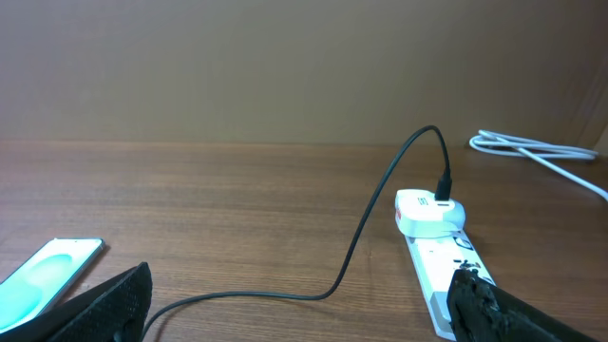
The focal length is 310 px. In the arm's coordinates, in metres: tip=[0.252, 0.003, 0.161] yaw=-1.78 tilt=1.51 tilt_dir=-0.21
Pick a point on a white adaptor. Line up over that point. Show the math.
White adaptor: at (429, 210)
Spot straight below the gripper: below the image
Error right in the image ~ 0.135 m
Error up in the image ~ 0.205 m
Image right, in the arm's axes = (cos(yaw), sin(yaw)) = (cos(-1.78), sin(-1.78)) = (-0.208, -0.978)
Image up, in the arm's axes = (-sin(yaw), cos(yaw)) = (0.978, -0.208)
Move = error right * image right + error up * image up = 0.135 * (-0.208, -0.978) + 0.205 * (0.978, -0.208) = (0.172, -0.175) m
New position = tip + move = (0.252, 0.003) + (0.172, -0.175) = (0.424, -0.172) m
Length of the move = sqrt(0.172**2 + (-0.175)**2) = 0.245 m
Lined up already (within 0.02 m)? 0.245 >= 0.02, so no
